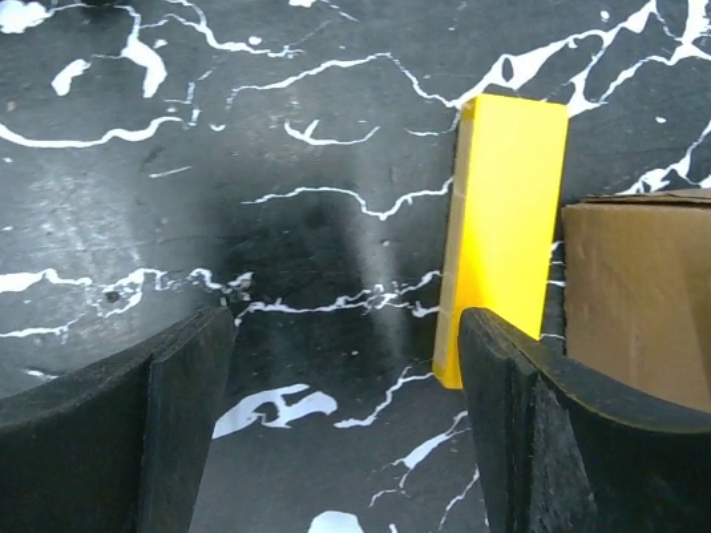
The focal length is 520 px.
| pixel of the yellow block | (x=501, y=233) |
